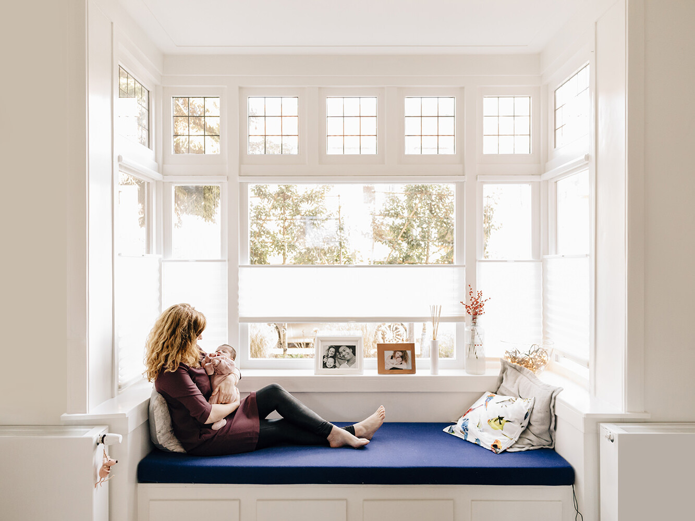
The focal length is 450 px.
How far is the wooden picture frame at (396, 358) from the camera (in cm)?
290.6
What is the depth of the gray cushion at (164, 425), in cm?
227.7
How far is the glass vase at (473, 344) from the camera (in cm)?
285.5
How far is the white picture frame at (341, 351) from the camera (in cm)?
292.4
